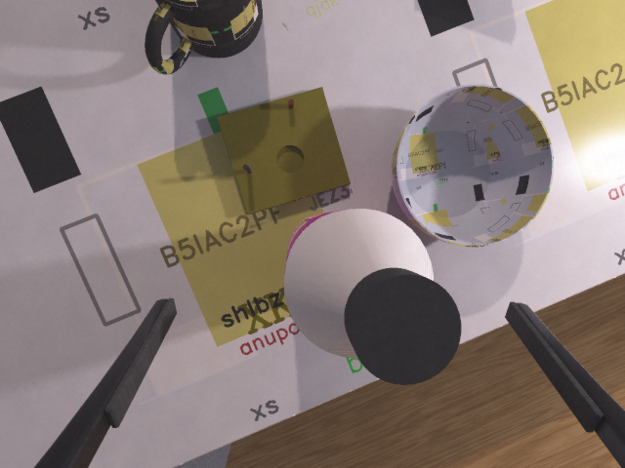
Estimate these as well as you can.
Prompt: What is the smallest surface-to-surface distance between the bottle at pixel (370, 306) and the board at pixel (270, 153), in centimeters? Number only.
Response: 1.6

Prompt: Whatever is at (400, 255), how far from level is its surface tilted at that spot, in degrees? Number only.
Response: 64

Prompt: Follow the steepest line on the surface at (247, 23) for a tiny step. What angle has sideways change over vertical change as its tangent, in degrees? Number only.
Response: 0

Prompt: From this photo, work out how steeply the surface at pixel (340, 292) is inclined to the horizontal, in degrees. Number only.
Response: 64

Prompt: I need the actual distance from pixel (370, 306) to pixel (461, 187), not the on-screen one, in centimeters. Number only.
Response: 25.2

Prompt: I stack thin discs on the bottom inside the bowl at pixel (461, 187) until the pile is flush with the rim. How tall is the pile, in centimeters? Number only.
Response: 4.7

